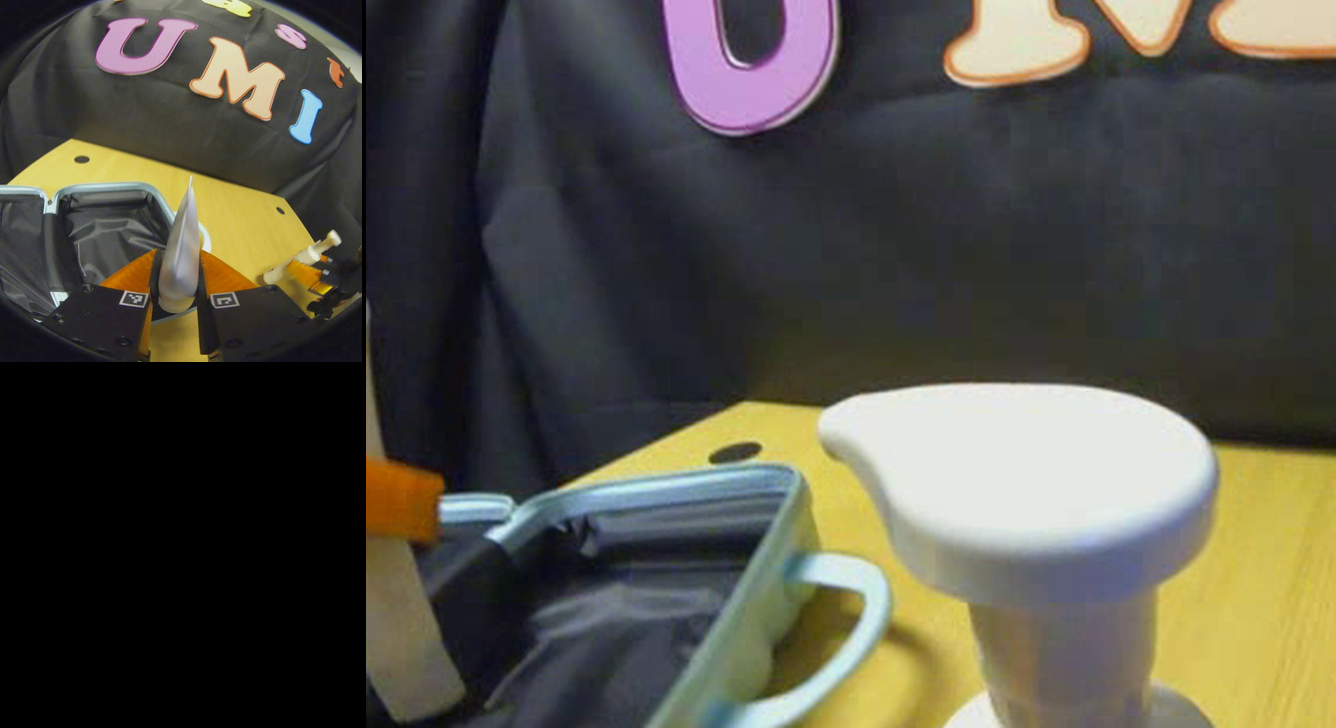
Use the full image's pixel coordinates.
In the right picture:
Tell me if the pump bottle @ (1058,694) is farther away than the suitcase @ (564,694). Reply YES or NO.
NO

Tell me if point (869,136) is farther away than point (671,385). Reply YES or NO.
NO

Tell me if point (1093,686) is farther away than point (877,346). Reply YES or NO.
NO

